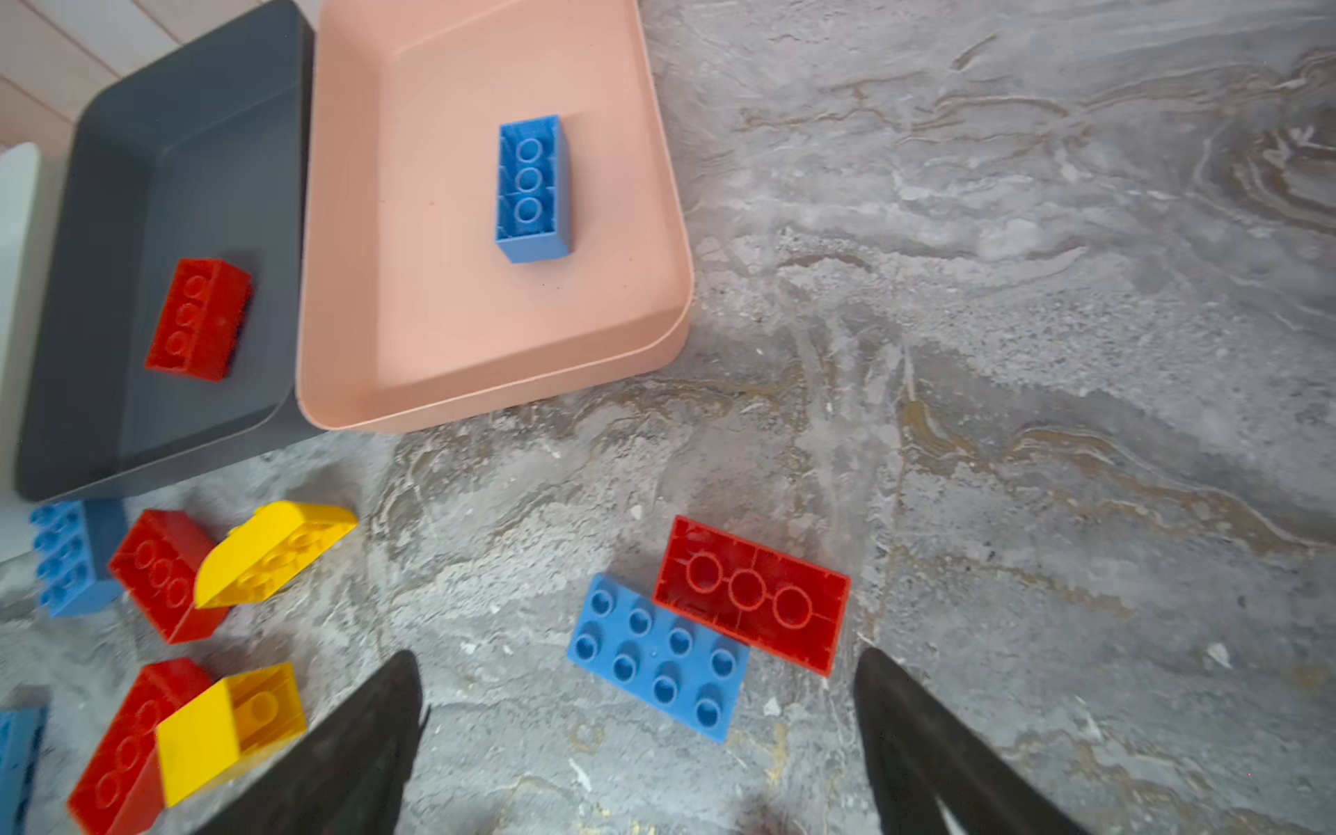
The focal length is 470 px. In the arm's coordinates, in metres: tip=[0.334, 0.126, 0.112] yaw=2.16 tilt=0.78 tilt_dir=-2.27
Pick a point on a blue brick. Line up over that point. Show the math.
Blue brick: pixel (642, 648)
Spot straight below the gripper: (688, 619)
Error right in the image ≈ -0.019 m
Error up in the image ≈ -0.010 m
Image right, in the arm's axes = (cos(yaw), sin(yaw)) = (cos(2.16), sin(2.16)) = (-0.556, 0.831)
Image up, in the arm's axes = (-sin(yaw), cos(yaw)) = (-0.831, -0.556)
Move = error right × image right + error up × image up = -0.019 × (-0.556, 0.831) + (-0.010) × (-0.831, -0.556) = (0.019, -0.010) m
New position = tip + move = (0.334, 0.126) + (0.019, -0.010) = (0.353, 0.116) m
Distance to move = √(0.019² + (-0.010)²) = 0.021 m
Lined up to begin with (within 0.02 m)? 0.021 ≥ 0.02, so no
